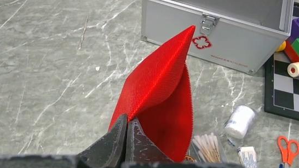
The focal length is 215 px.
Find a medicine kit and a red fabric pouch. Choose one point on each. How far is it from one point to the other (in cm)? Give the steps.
Medicine kit: pixel (221, 21), depth ≈ 35.8 cm
Red fabric pouch: pixel (160, 90), depth ≈ 15.5 cm
Difference in the image plane ≈ 17.2 cm
Depth difference = 35.8 − 15.5 = 20.3 cm
Total distance = √(difference in the image plane² + depth difference²) = √(17.2² + 20.3²) = 26.6 cm
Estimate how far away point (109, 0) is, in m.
0.53
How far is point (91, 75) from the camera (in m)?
0.43
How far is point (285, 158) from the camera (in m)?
0.36
